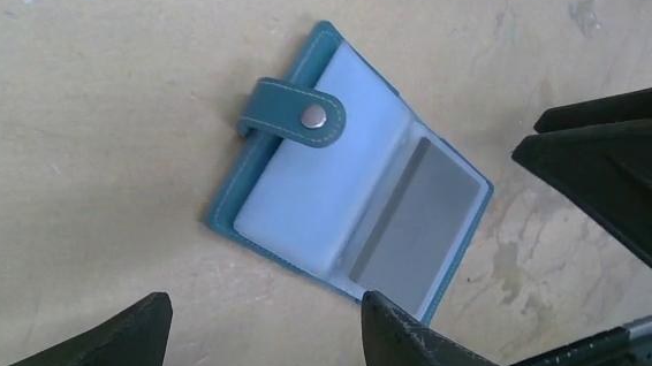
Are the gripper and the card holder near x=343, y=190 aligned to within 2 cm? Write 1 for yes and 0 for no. 0
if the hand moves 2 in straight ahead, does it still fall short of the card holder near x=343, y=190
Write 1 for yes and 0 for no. 1
